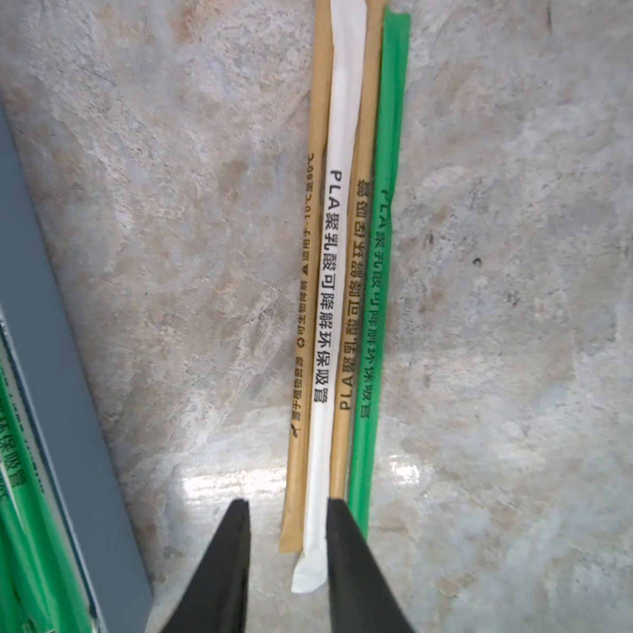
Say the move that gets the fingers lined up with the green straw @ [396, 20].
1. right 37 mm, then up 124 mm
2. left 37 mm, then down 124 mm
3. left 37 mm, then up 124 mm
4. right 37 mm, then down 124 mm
1
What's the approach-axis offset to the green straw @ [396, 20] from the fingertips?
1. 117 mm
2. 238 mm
1
